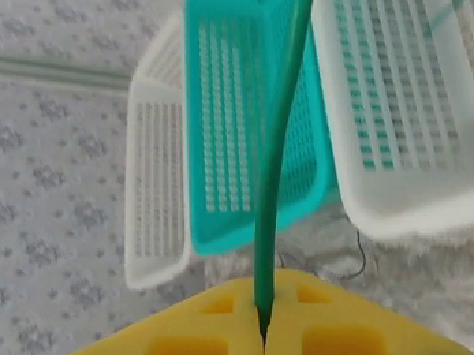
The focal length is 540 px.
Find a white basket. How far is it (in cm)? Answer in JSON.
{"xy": [159, 250], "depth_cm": 80.5}
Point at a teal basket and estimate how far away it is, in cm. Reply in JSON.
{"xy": [237, 17], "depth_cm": 70.0}
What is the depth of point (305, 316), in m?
0.075
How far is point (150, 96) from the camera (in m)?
0.898
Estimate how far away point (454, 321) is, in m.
0.384
